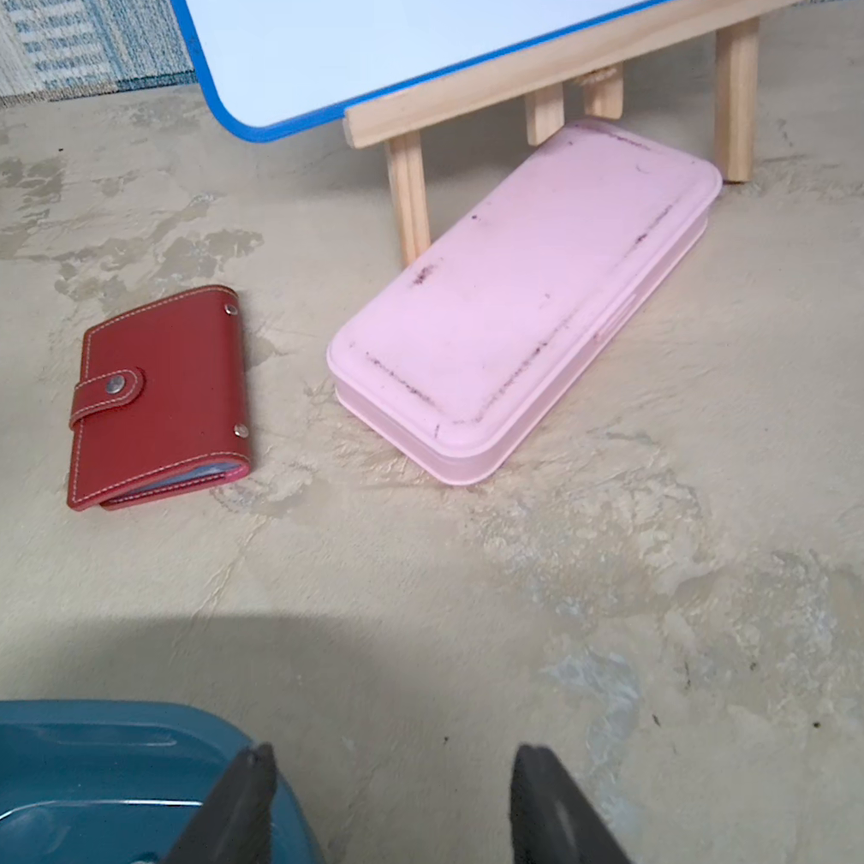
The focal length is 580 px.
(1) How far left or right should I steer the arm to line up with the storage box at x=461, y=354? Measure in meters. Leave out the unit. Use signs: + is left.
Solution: -0.027
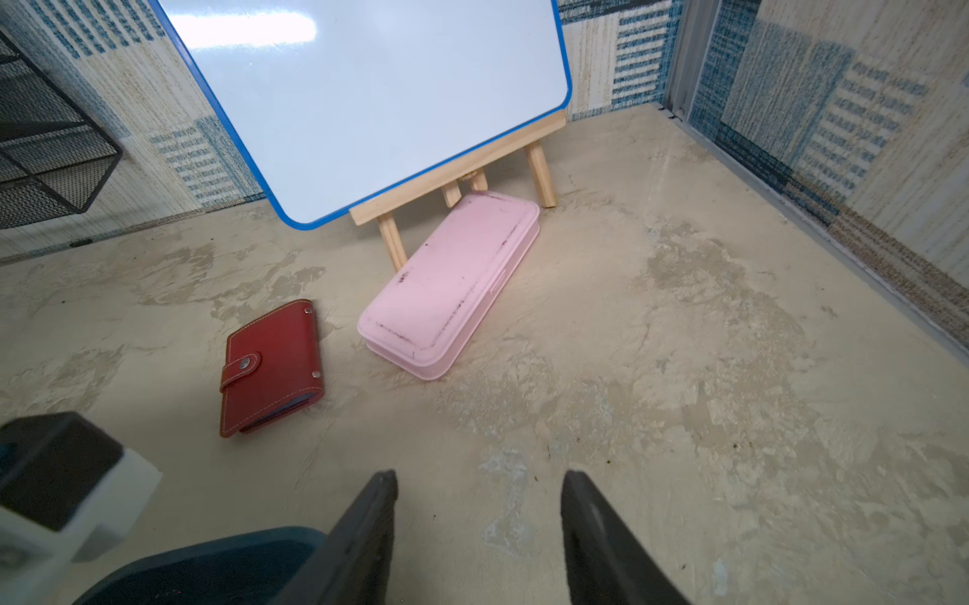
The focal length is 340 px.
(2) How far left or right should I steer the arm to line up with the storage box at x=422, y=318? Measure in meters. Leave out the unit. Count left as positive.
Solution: 0.049
